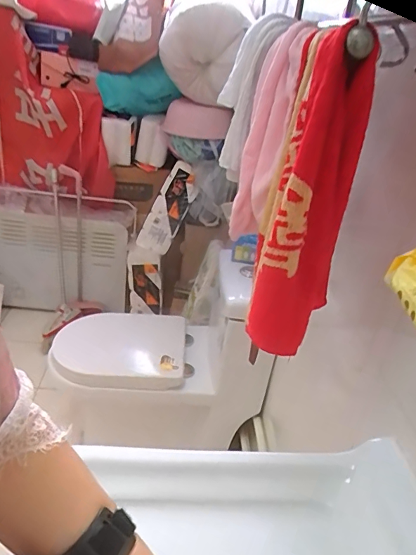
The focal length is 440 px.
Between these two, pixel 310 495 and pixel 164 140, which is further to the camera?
pixel 164 140

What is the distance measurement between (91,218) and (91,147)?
334 mm

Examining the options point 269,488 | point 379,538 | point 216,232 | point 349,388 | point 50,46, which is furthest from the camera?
point 50,46

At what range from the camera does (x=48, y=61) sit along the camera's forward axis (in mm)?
2039

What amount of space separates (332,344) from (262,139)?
2.586ft

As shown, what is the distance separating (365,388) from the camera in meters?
1.287

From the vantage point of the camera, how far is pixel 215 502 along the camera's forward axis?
1.748ft

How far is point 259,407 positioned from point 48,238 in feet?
4.445

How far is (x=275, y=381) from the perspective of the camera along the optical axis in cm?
133.7

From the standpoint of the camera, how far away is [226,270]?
51.28 inches

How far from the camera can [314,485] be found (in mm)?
552

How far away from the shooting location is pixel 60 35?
2014 millimetres

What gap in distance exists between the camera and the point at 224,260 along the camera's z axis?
52.40 inches

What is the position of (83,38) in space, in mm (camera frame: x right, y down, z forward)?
(-569, -1094, 2004)

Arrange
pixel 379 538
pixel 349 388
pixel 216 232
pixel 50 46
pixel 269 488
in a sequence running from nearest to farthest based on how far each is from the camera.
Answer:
pixel 379 538 < pixel 269 488 < pixel 349 388 < pixel 216 232 < pixel 50 46

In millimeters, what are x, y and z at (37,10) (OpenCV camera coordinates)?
(-778, -1218, 1997)

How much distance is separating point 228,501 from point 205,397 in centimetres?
74.9

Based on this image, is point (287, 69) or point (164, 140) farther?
point (164, 140)

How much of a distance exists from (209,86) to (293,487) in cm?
160.8

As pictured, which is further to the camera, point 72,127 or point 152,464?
point 72,127

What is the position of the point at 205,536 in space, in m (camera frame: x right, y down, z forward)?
(-0.003, 0.298, 0.502)

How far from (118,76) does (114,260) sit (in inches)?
35.05

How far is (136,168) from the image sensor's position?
211.8 cm
